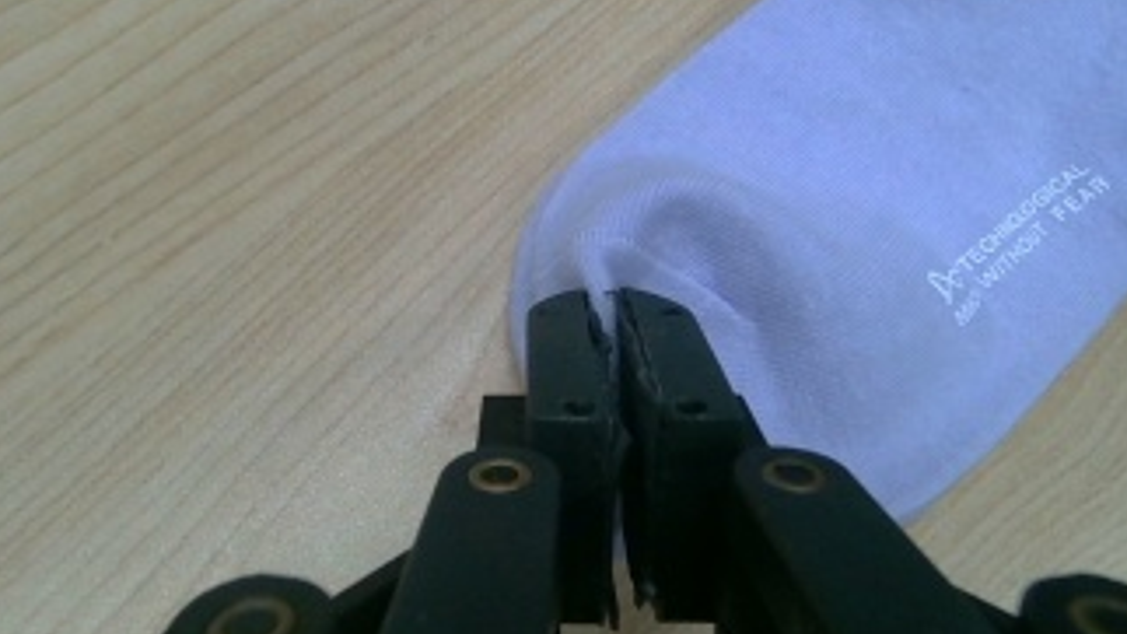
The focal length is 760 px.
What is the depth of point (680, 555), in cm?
7.8
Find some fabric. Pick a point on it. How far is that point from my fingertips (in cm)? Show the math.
Where the fingertips would meet: pixel (594, 355), depth ~ 11.2 cm
Fabric: pixel (915, 169), depth ~ 13.1 cm
Forward = object depth - fingertip depth = 13.1 - 11.2 = 1.9 cm
Right of the fingertips ~ 5.8 cm
Down from the fingertips ~ -3.1 cm
Straight-line distance = sqrt(forward**2 + right**2 + down**2) = sqrt(1.9**2 + 5.8**2 + (-3.1)**2) = 6.8 cm
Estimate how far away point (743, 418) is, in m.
0.077
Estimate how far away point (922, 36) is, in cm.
14.4
